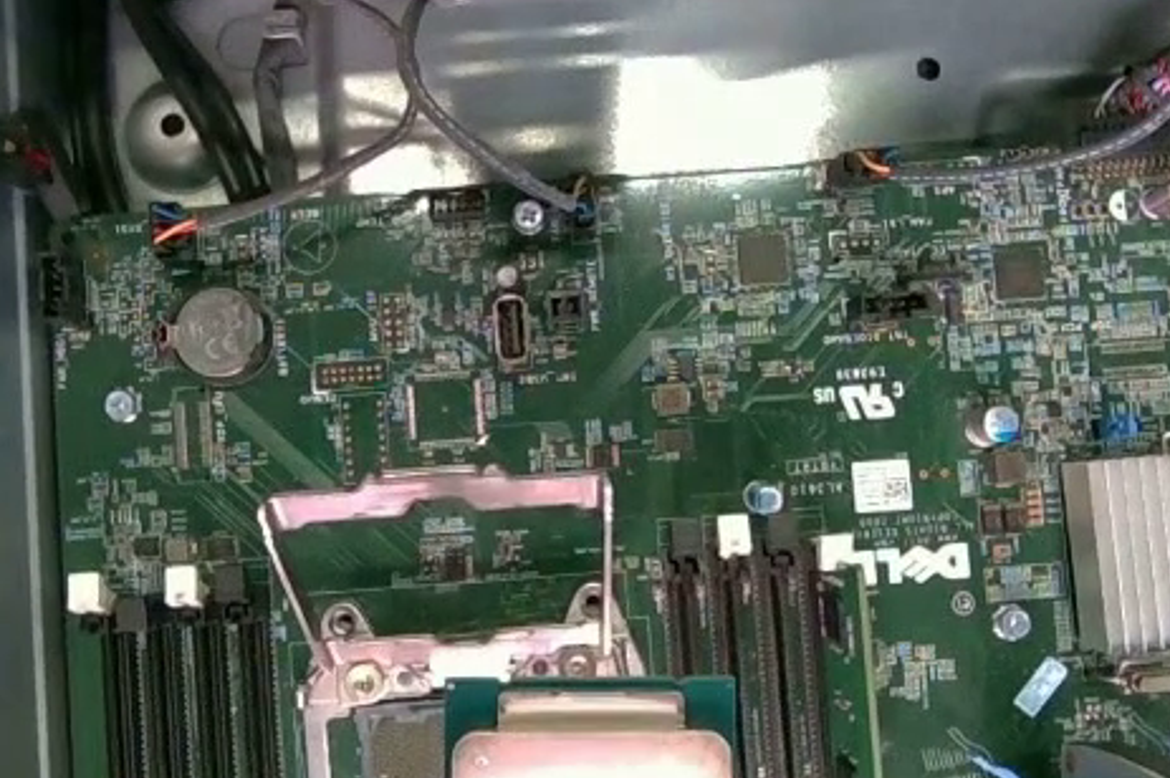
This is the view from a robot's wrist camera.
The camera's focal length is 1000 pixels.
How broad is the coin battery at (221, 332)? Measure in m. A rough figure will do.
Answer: approx. 0.02 meters
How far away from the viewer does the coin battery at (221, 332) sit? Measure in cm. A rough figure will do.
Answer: approx. 22 centimeters
